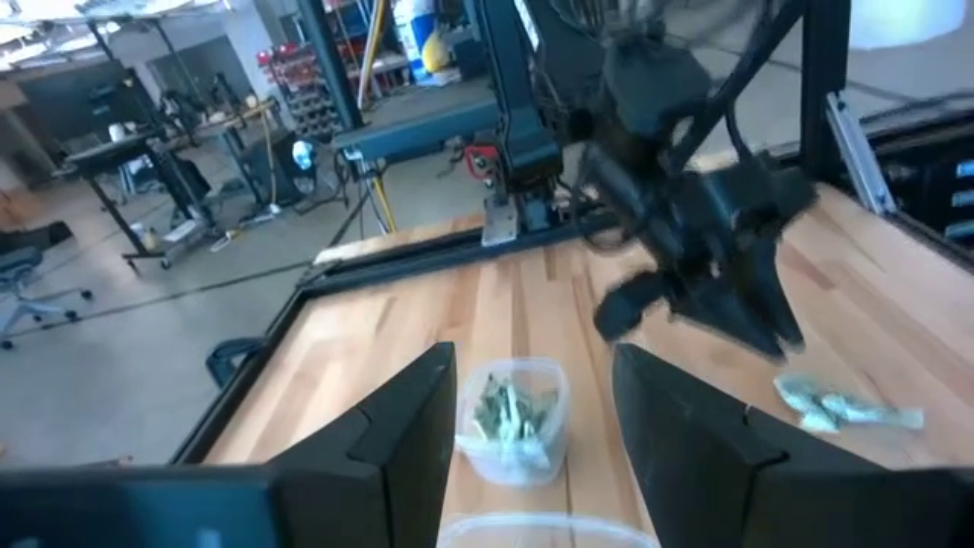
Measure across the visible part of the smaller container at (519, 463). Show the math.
True size ~ 9.4 cm
Edge pixels: (509, 484), (514, 359)
Size in pixels = sqrt((514 - 509)**2 + (484 - 359)**2) = 125 px
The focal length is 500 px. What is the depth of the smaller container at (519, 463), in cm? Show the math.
Distance from the camera = focal length * true size / size in pixels = 500 * 9.4 / 125 = 37.6 cm
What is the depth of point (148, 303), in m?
3.304
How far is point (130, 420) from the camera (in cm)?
218.1
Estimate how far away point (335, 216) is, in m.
3.722
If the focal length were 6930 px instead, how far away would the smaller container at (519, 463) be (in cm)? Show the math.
Distance from the camera = focal length * true size / size in pixels = 6930 * 9.4 / 125 = 521.1 cm
